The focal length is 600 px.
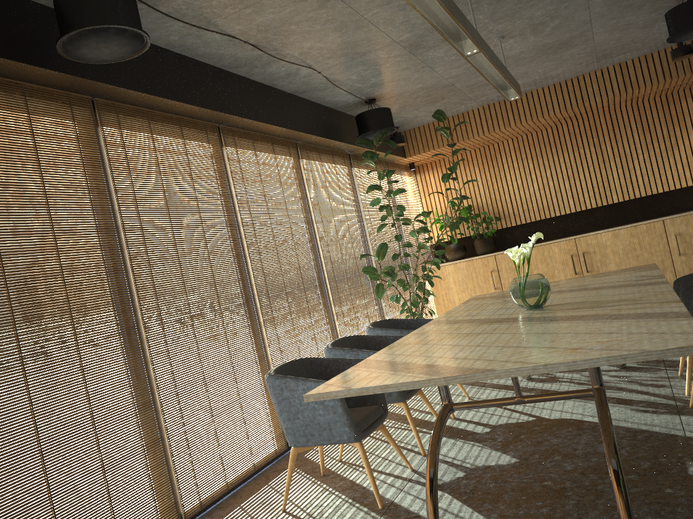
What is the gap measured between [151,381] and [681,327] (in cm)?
325

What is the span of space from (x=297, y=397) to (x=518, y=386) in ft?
4.69

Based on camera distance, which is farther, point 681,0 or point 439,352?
point 681,0

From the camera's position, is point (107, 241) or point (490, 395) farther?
point (490, 395)

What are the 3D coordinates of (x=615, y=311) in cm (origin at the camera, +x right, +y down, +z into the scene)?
(157, 30, 351)

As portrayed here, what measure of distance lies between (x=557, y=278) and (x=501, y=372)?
7.18 meters

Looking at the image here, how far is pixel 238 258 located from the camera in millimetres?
5379

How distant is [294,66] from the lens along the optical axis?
5670 millimetres

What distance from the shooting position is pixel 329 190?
7.40 metres

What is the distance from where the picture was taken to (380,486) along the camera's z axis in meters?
4.13

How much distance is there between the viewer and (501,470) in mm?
3931

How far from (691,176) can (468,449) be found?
22.2 ft

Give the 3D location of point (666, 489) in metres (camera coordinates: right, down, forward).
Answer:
(1.70, 1.22, 3.18)

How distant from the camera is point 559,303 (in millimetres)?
4389

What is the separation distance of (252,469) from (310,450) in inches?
24.6

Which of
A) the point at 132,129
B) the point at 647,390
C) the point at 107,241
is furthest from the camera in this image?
the point at 647,390

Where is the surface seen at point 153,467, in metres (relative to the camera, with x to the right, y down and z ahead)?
(-1.29, 1.40, 4.01)

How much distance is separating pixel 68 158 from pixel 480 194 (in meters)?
7.67

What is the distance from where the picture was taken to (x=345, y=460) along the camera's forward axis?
4.86m

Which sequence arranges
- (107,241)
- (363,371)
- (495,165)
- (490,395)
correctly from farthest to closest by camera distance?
1. (495,165)
2. (490,395)
3. (107,241)
4. (363,371)

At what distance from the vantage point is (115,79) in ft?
13.5

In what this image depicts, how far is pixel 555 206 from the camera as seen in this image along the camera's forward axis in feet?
32.2

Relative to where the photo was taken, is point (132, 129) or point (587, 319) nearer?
point (587, 319)
